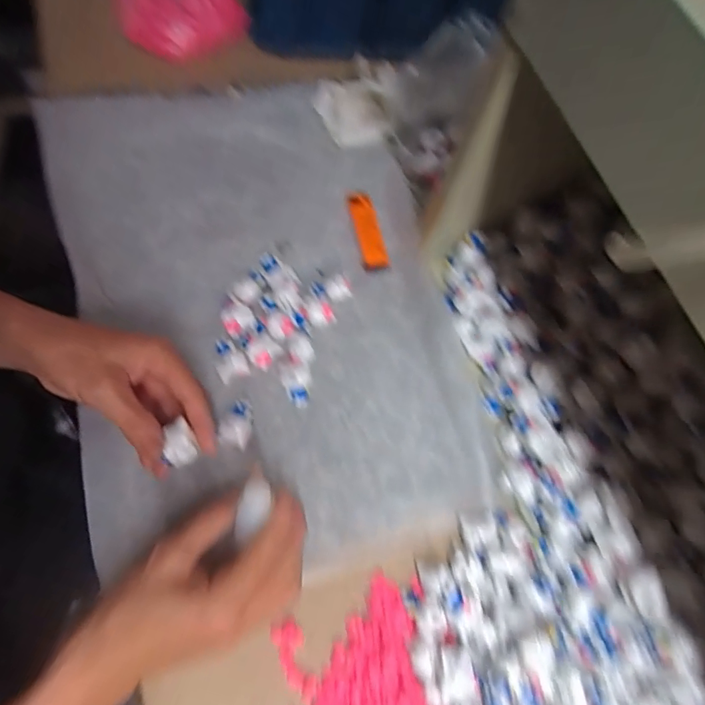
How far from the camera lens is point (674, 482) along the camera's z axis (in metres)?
0.31

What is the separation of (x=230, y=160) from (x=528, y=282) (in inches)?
11.88

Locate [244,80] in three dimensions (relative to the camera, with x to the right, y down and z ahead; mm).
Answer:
(-113, -286, 477)

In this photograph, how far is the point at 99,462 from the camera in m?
0.32

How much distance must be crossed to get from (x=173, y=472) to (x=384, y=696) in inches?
8.07

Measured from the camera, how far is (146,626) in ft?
0.80

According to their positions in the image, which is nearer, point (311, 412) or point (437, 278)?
point (311, 412)

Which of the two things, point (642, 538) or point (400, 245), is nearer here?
point (642, 538)

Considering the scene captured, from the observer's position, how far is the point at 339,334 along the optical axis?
15.53 inches

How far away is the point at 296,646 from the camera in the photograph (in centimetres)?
30.4

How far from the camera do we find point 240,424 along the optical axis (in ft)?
1.12

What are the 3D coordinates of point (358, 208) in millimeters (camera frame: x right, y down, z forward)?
(6, -135, 427)

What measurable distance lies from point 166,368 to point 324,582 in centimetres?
18.5

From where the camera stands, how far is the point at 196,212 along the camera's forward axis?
16.27 inches

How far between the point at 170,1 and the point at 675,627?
663 mm

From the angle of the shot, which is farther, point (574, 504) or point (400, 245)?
point (400, 245)

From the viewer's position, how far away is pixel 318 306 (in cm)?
39.0

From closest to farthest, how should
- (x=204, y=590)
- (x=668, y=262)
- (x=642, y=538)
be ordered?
(x=668, y=262) → (x=204, y=590) → (x=642, y=538)

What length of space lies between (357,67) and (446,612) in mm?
523

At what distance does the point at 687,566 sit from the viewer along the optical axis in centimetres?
29.0

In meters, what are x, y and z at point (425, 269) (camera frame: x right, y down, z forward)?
(0.067, -0.076, 0.418)

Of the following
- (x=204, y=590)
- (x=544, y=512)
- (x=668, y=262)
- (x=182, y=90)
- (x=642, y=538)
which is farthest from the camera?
(x=182, y=90)

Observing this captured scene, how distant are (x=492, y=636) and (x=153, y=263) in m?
0.39
